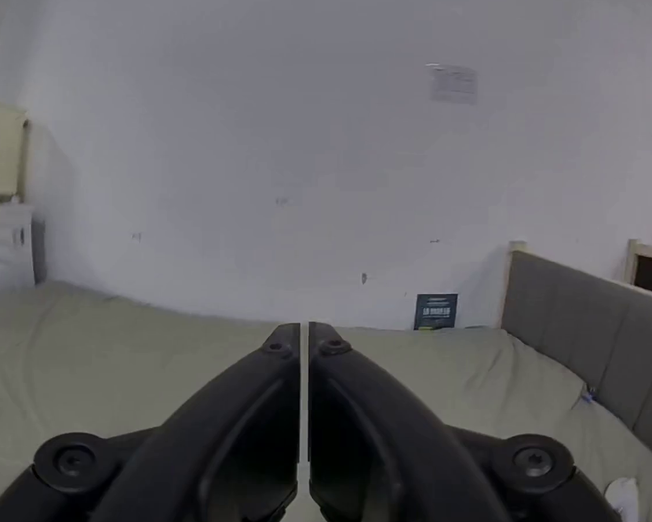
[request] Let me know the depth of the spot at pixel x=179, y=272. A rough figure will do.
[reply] ~132cm.
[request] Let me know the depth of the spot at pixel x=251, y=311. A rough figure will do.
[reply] ~135cm.
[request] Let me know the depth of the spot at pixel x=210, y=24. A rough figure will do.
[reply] ~111cm.
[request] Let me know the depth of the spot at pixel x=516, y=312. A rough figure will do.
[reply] ~112cm.
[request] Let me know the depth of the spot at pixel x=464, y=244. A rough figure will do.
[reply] ~129cm.
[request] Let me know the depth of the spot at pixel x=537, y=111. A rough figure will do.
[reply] ~116cm.
